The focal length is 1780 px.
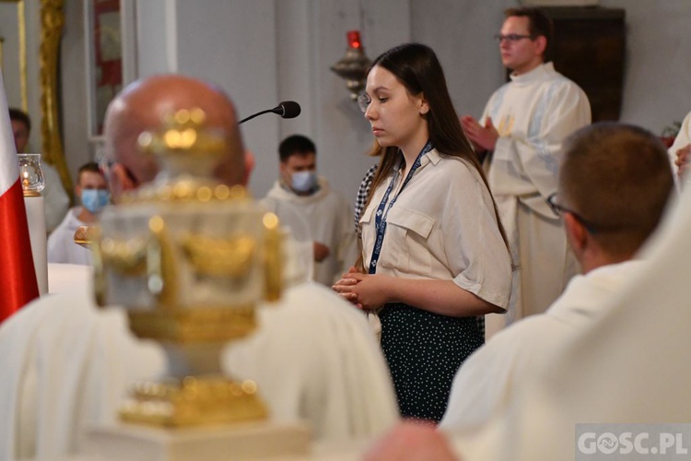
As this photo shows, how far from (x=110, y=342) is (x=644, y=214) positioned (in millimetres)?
1212

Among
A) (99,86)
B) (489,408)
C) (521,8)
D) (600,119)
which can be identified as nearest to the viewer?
(489,408)

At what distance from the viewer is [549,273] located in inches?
423

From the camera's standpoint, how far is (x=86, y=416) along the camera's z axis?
250 cm

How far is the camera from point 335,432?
8.09 feet

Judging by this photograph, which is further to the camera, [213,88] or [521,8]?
[521,8]

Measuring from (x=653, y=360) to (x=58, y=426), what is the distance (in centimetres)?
112

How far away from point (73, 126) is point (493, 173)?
6846mm

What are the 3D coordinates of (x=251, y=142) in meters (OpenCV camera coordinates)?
(-0.69, -0.64, 13.00)

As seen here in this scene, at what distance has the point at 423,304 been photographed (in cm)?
557

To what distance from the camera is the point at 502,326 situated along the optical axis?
8.60 m

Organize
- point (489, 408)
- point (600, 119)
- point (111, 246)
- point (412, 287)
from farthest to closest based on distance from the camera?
point (600, 119) → point (412, 287) → point (489, 408) → point (111, 246)

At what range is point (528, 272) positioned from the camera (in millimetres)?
10732

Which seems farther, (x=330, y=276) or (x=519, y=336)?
(x=330, y=276)

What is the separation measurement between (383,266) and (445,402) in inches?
18.8

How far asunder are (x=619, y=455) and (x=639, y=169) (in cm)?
76

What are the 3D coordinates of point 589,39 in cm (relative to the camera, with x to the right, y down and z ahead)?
(170, -133, 1240)

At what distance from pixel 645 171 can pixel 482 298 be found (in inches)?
88.9

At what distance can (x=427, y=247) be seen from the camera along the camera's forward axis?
5687 millimetres

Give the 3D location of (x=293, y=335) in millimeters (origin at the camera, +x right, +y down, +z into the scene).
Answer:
(-73, 147, 2507)

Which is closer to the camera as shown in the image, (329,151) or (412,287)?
(412,287)

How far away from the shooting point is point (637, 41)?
40.5 ft

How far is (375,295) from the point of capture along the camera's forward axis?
557 cm
